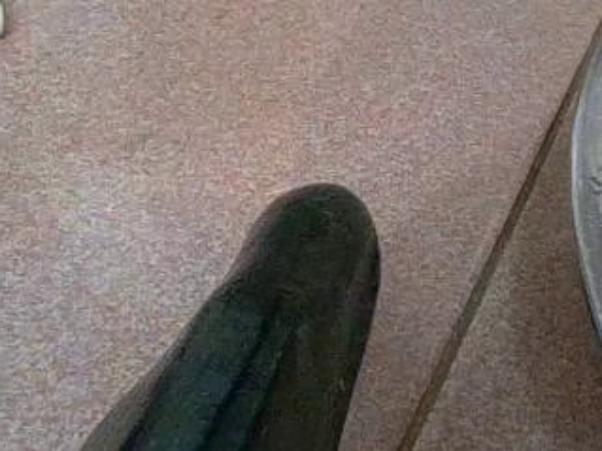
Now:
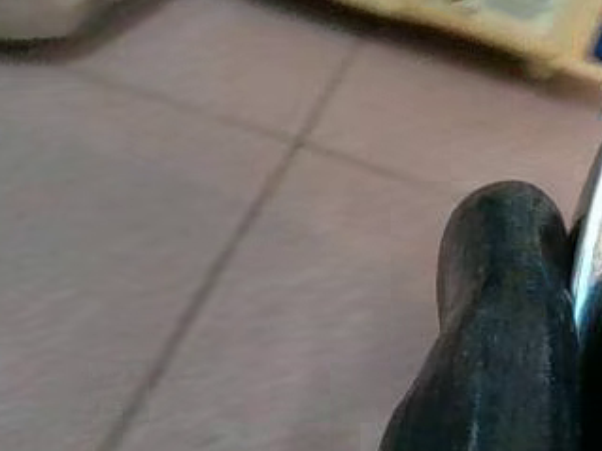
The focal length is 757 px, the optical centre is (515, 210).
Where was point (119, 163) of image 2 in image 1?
out of view
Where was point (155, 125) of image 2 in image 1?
out of view
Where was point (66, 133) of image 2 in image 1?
out of view
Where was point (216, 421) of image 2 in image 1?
hidden
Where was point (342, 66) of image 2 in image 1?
out of view
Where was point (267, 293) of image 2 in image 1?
out of view
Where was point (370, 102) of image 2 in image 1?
out of view
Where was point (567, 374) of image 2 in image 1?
on the gripper
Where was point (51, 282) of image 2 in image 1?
[407, 71]
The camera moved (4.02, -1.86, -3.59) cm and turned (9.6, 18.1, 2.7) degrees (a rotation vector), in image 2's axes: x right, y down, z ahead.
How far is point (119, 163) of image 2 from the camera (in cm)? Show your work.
Match in image 1: out of view, so can't triangulate
Depth ~ 23.0 cm
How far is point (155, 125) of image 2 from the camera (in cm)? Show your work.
Match in image 1: out of view, so can't triangulate
Depth ~ 25.1 cm
